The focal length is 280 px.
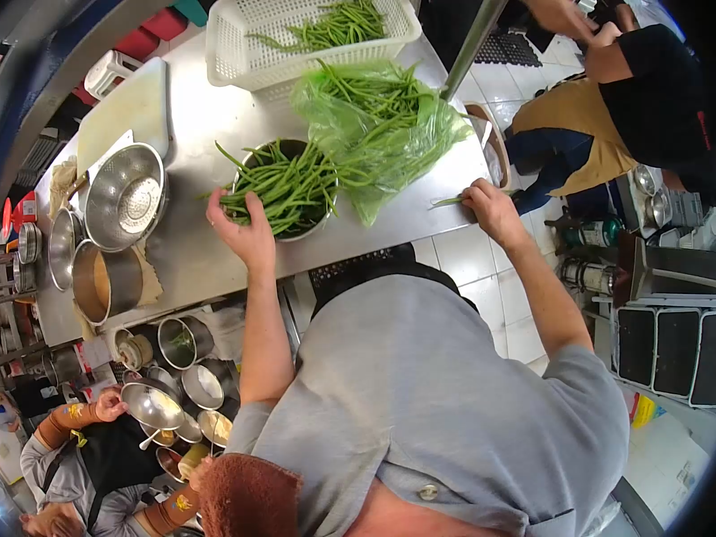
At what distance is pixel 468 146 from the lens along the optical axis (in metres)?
0.46

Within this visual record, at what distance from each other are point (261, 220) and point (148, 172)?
0.37 meters

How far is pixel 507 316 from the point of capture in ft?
4.27

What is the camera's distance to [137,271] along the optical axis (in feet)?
1.55

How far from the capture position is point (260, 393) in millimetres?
353

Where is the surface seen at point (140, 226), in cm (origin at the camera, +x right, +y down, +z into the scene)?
(-46.2, -9.3, 44.6)

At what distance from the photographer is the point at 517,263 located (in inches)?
16.44

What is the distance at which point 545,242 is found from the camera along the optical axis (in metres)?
1.25

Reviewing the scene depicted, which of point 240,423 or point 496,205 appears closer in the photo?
point 240,423

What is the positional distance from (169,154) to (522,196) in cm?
130.8

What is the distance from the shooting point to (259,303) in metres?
0.38

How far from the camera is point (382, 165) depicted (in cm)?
40.2

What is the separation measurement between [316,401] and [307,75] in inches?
19.39

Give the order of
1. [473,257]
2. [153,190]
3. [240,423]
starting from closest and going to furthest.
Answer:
[240,423]
[153,190]
[473,257]

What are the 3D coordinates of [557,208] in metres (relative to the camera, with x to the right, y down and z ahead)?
(1.118, -0.333, 1.205)

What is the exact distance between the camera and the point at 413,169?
0.41 meters

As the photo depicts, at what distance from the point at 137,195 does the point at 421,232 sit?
23.90 inches

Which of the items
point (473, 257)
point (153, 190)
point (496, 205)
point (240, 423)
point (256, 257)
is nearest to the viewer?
point (240, 423)

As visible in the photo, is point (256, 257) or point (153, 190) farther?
point (153, 190)

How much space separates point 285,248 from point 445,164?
0.34m

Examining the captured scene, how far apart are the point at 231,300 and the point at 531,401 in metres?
0.61

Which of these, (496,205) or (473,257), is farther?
(473,257)

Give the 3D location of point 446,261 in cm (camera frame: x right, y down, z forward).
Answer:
(44.5, -3.6, 132.7)
